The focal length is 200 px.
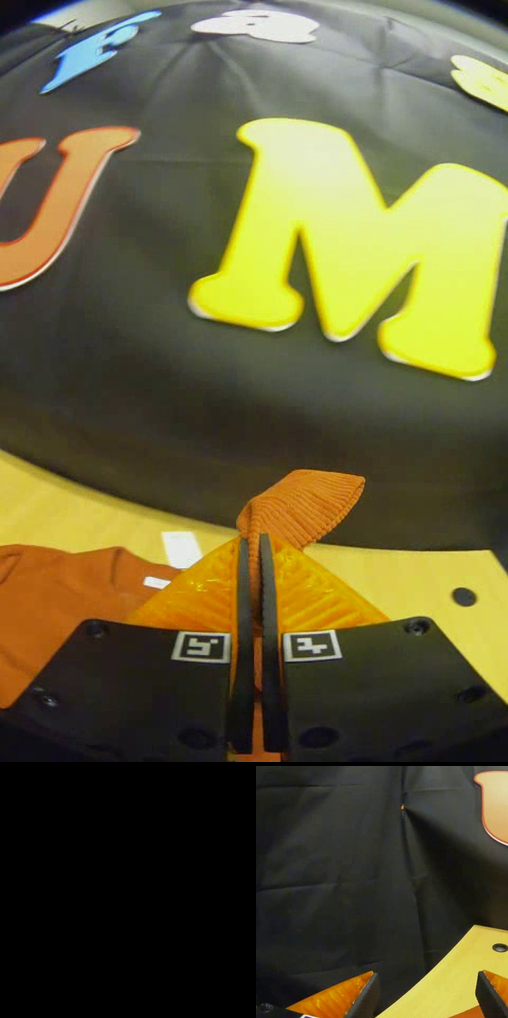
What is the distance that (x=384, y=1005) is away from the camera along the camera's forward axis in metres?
0.731

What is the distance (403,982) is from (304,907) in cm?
51.6

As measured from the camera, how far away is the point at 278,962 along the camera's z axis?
0.586m

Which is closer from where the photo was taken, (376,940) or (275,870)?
(275,870)

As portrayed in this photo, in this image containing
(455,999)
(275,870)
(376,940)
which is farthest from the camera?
(376,940)

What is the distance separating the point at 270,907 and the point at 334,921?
21.9cm

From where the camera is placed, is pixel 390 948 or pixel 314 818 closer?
pixel 314 818

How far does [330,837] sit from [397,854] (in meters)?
0.243

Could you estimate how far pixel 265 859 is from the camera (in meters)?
0.531

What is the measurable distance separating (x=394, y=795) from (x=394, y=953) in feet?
2.165

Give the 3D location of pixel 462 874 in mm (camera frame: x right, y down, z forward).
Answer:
(263, -69, 619)

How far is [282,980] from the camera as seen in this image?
595 millimetres

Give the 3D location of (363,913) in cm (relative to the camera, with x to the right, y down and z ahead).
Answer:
(-6.4, 7.9, 66.9)

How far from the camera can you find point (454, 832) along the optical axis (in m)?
0.587

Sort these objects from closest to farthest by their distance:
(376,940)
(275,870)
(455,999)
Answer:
1. (455,999)
2. (275,870)
3. (376,940)

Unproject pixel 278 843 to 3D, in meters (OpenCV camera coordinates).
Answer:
(-0.323, -0.162, 0.539)

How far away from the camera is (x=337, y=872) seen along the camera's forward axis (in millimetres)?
622

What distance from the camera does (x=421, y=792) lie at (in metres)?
0.625

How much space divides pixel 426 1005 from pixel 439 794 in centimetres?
70.1

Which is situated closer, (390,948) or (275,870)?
(275,870)

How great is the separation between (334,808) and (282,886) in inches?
12.30

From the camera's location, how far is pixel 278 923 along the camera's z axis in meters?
0.575

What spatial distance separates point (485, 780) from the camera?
1.602 feet
